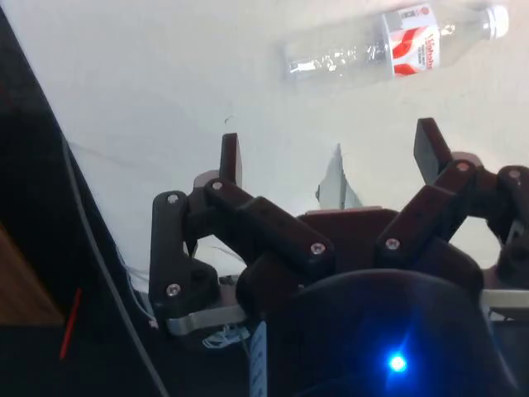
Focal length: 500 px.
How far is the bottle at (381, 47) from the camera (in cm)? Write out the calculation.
Actual span ≈ 22.5 cm
Opposite edges: (287, 69), (508, 18)
Span in the image = √((508 − 287)² + (69 − 18)²) = 227 px
Depth = focal length × actual span / span in the image = 500 × 22.5 / 227 = 49.6 cm
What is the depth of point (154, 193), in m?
0.761
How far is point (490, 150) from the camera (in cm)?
69.1
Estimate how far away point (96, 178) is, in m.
0.738
